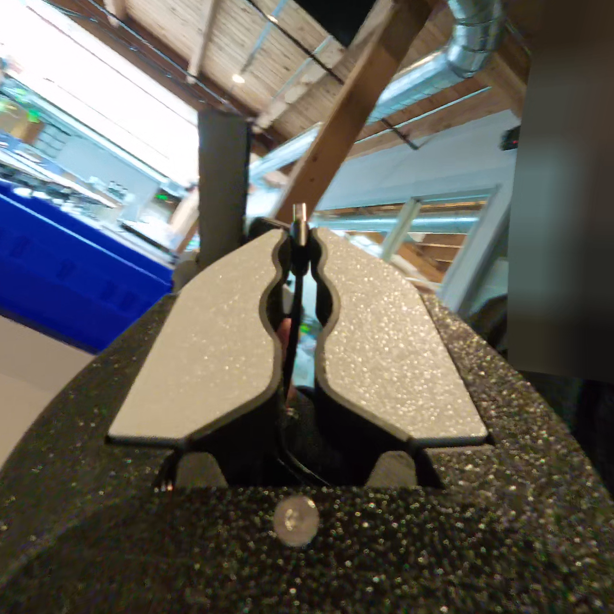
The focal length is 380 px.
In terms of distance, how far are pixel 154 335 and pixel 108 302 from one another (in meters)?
0.38

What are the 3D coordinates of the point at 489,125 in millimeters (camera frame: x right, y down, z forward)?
(1536, -1546, 3036)

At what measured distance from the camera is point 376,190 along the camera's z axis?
4.14 m

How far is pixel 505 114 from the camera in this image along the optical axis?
293.7 cm

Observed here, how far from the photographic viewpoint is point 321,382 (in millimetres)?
75

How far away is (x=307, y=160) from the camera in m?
1.86

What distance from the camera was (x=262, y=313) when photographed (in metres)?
0.09

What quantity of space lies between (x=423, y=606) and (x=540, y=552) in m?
0.02

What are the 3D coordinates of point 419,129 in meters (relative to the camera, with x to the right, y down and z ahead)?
(1.212, -1.941, 3.893)

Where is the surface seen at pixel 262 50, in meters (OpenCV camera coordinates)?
(-0.534, -3.108, 4.182)

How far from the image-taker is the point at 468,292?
247.9 cm

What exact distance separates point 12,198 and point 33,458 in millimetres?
619

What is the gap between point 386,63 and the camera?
1.92 m

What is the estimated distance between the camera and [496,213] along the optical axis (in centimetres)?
251.5

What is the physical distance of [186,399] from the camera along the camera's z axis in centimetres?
7.2
